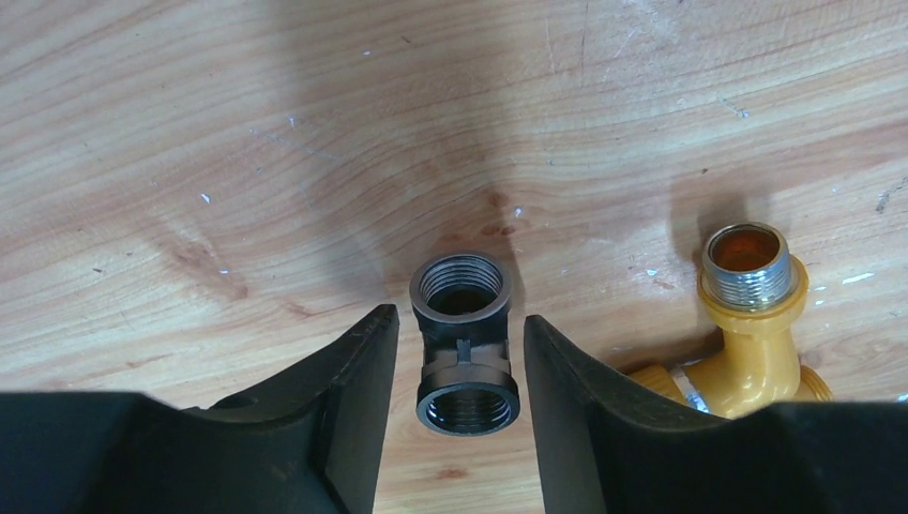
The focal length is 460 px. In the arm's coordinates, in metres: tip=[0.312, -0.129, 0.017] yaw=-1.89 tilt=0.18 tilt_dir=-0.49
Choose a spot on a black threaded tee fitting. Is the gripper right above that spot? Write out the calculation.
Black threaded tee fitting: pixel (466, 353)
Going straight down, the gripper lands at: (460, 319)
Offset right in the picture ≈ 0.001 m
Offset up in the picture ≈ 0.022 m (as if seen from straight overhead; perspective puts the point's pixel below the landing spot)
Picture right, in the arm's axes = (cos(yaw), sin(yaw)) = (cos(-1.89), sin(-1.89)) = (-0.314, -0.949)
Picture up, in the arm's axes = (-sin(yaw), cos(yaw)) = (0.949, -0.314)
Move = offset right × picture right + offset up × picture up = 0.001 × (-0.314, -0.949) + 0.022 × (0.949, -0.314) = (0.021, -0.008) m
Target = tip + move = (0.312, -0.129) + (0.021, -0.008) = (0.333, -0.137) m
Length of the move = √(0.021² + (-0.008)²) = 0.022 m
Lined up (within 0.02 m)? 0.022 ≥ 0.02, so no
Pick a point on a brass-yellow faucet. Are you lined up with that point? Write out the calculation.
Brass-yellow faucet: pixel (752, 321)
Going straight down, the gripper lands at: (460, 319)
Offset right in the picture ≈ 0.079 m
Offset up in the picture ≈ 0.019 m
Picture right, in the arm's axes = (cos(yaw), sin(yaw)) = (cos(-1.89), sin(-1.89)) = (-0.314, -0.949)
Picture up, in the arm's axes = (-sin(yaw), cos(yaw)) = (0.949, -0.314)
Move = offset right × picture right + offset up × picture up = 0.079 × (-0.314, -0.949) + 0.019 × (0.949, -0.314) = (-0.007, -0.081) m
Target = tip + move = (0.312, -0.129) + (-0.007, -0.081) = (0.305, -0.210) m
Length of the move = √((-0.007)² + (-0.081)²) = 0.081 m
Lined up (within 0.02 m)? 0.081 ≥ 0.02, so no
